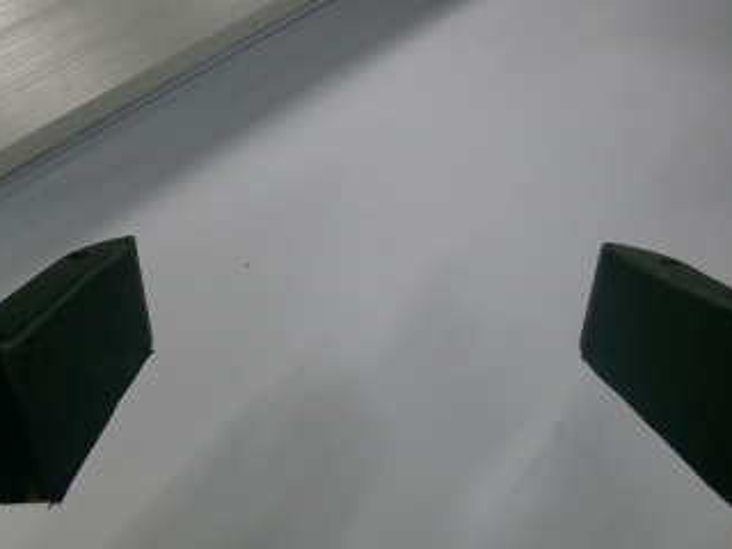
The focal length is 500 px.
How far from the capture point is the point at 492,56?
239 mm

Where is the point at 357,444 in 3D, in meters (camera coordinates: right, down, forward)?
(-0.002, 0.047, 0.137)

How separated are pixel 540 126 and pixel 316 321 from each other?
0.432ft

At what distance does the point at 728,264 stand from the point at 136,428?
0.663 ft

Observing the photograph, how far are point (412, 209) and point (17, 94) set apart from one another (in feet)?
0.522

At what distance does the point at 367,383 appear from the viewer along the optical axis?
0.146 m

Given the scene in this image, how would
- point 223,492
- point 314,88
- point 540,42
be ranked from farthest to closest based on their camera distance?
1. point 540,42
2. point 314,88
3. point 223,492

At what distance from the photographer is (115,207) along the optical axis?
0.572 feet

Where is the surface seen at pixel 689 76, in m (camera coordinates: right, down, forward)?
(0.151, -0.093, 0.242)

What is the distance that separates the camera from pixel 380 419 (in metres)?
0.141

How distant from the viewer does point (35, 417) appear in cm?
6.2

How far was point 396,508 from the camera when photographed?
5.07 inches

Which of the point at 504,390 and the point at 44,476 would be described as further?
the point at 504,390

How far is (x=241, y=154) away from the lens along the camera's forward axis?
0.193 meters

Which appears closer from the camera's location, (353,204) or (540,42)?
(353,204)

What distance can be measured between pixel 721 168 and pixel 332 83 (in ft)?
0.538

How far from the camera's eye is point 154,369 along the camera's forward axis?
0.469 feet

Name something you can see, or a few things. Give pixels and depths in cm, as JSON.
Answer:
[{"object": "ribbed metal rail", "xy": [19, 92], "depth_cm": 18.3}]
